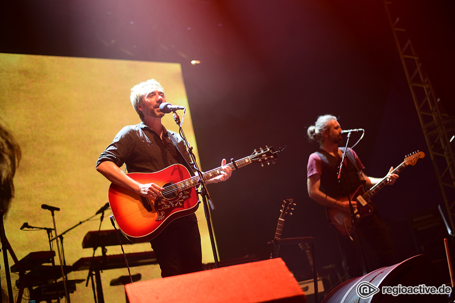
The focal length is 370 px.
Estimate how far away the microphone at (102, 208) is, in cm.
427.7
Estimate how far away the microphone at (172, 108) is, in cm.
290.0
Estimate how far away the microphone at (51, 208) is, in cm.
386.5
